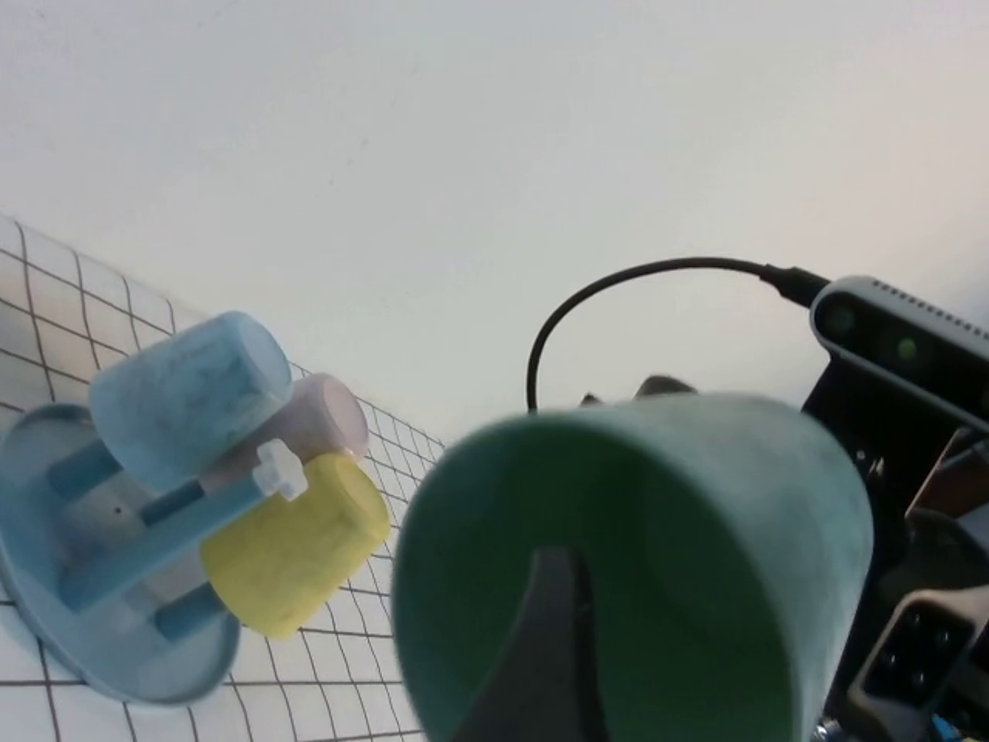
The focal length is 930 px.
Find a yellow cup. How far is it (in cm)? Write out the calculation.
Position in the image: (275, 563)
Opposite edges: (226, 603), (376, 490)
Span in the image = √((376 − 226)² + (603 − 490)²) = 188 px
Physical span ≈ 10.0 cm
Distance from the camera = focal length × physical span / span in the image = 930 × 10.0 / 188 = 49.5 cm
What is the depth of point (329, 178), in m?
0.73
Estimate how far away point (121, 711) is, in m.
0.49
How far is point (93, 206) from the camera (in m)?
0.66
